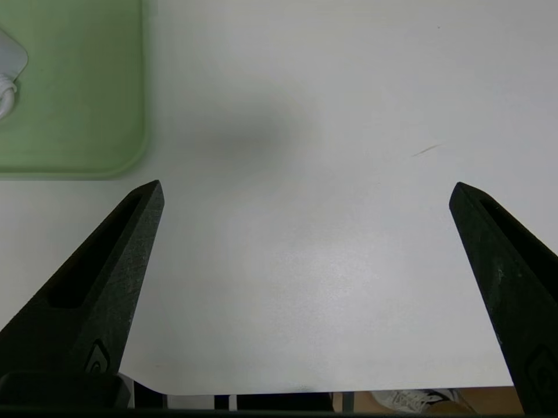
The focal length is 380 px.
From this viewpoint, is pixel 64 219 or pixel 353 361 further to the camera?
pixel 353 361

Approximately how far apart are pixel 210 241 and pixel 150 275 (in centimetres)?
5.1

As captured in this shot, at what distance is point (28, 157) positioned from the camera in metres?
0.258

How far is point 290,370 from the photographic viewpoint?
290mm

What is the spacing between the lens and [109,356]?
0.085 meters

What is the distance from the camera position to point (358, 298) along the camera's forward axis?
0.287m

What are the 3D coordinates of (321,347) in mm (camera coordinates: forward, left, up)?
(289, -33, -107)

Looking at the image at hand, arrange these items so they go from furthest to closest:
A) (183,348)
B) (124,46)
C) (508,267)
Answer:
(183,348) > (124,46) > (508,267)

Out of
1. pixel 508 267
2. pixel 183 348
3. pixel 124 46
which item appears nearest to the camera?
pixel 508 267

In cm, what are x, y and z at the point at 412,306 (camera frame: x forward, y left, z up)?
(29.0, -10.3, -7.5)

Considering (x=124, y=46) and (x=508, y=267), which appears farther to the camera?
(x=124, y=46)

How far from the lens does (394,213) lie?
0.282m

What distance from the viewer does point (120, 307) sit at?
91mm

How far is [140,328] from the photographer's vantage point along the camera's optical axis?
10.95 inches

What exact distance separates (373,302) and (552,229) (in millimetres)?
149

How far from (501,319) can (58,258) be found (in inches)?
10.96

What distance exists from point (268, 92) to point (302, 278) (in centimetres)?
13.8

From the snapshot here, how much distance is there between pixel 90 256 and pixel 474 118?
0.912 feet

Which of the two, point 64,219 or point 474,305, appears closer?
point 64,219

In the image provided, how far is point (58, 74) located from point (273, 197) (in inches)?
6.69

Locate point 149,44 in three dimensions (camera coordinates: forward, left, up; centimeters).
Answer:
(25.8, 8.9, 11.3)

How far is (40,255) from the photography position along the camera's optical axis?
0.877 feet

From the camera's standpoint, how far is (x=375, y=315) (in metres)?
0.289
